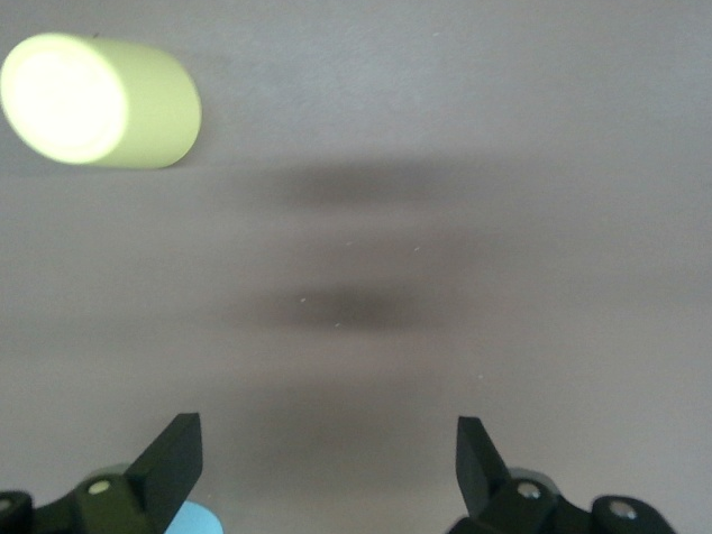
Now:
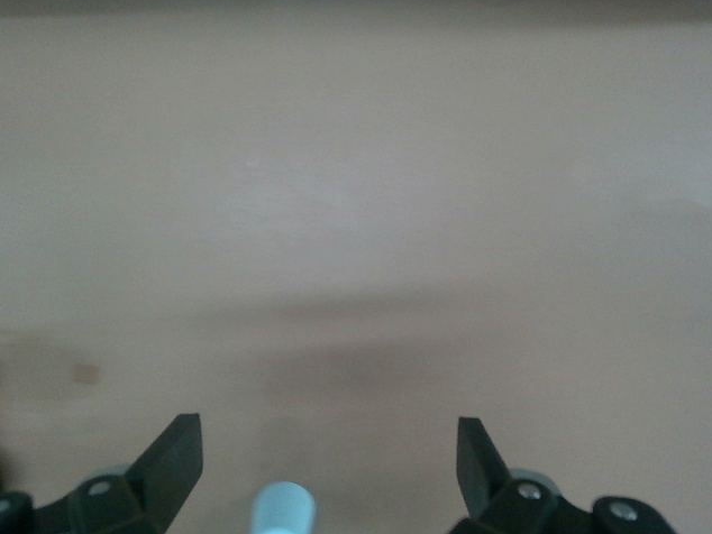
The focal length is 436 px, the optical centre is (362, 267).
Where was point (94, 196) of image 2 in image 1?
out of view
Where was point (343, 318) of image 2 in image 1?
[240, 267]
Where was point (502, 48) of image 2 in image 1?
out of view
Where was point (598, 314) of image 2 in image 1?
[697, 274]
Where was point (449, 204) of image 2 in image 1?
[445, 55]
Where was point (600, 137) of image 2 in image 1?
out of view
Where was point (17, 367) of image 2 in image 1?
out of view
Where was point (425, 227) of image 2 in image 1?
[393, 101]
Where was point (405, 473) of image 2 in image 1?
[350, 494]
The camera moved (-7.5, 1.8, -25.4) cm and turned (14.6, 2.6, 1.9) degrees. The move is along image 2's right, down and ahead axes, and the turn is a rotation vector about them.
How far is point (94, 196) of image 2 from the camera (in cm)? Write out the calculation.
In image 1: out of view, so can't triangulate
Depth ≈ 51.5 cm
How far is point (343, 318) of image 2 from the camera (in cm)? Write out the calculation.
In image 1: (240, 267)
Lens distortion: small
Without the rotation = (240, 267) rotated by (-14.6, -2.6, -1.9) degrees = (216, 386)
Parallax in x = 216 − 343 = -127 px
Pixels from centre = 216 − 362 = -146 px
Depth = (focal length × move right − pixels from centre × move ahead) ÷ parallax = (436 × (-7.5) − (-146) × (-25.4)) ÷ (-127) = (-3270 − 3708.4) ÷ (-127) = -6978.4 ÷ (-127) = 54.9 cm
